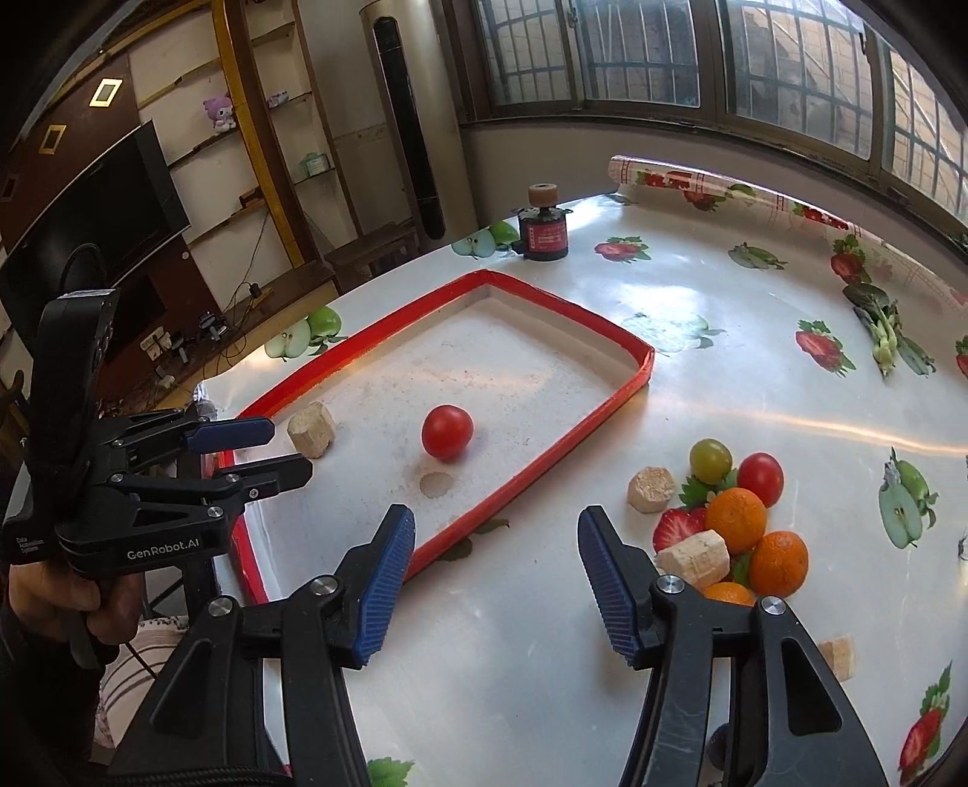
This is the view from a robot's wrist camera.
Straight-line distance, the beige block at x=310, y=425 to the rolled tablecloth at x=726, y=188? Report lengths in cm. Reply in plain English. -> The direct distance between the beige block at x=310, y=425 and the rolled tablecloth at x=726, y=188 works out to 57.9 cm.
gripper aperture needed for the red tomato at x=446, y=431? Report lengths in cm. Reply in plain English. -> From the image, the width of the red tomato at x=446, y=431 is estimated at 3.2 cm.
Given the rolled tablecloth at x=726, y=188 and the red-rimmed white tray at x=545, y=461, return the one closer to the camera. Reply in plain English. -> Of the two, the rolled tablecloth at x=726, y=188 and the red-rimmed white tray at x=545, y=461, the one nearest the camera is the red-rimmed white tray.
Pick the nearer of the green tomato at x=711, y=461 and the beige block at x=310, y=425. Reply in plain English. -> Out of the green tomato at x=711, y=461 and the beige block at x=310, y=425, closest to the camera is the green tomato.
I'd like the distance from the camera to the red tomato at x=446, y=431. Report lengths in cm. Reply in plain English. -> In camera coordinates, the red tomato at x=446, y=431 has a depth of 22.6 cm.
